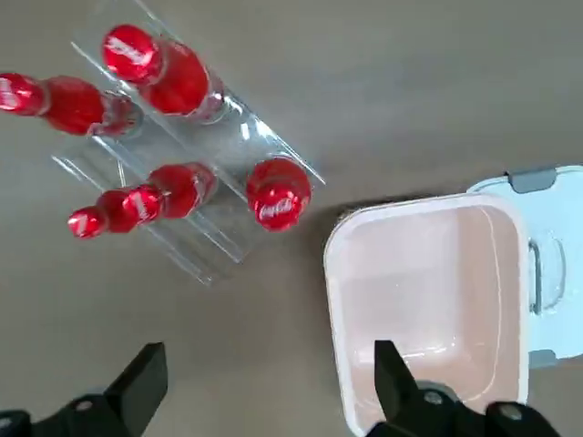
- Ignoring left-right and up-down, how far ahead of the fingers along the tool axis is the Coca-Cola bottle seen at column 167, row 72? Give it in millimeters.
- 72 mm
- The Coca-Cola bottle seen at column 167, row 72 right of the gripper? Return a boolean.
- false
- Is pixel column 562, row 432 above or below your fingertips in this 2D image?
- below
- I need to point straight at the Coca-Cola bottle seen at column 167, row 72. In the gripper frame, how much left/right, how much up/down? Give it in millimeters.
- left by 67 mm / up by 136 mm
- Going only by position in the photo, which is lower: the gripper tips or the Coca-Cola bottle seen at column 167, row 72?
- the gripper tips
